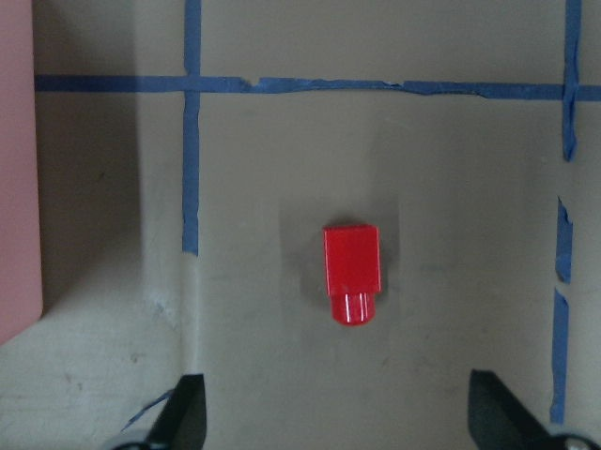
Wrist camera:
Prompt: What left-right and up-down translation of the end effector aligns it with the red block at x=351, y=247, leaving depth alone? No need to be exact. Say it as you would aloud.
Response: Two centimetres to the right, four centimetres up.

Prompt: How far does the hand need to go straight ahead to be even with the red block at x=351, y=247? No need to be exact. Say it as you would aloud.
Response: Nine centimetres.

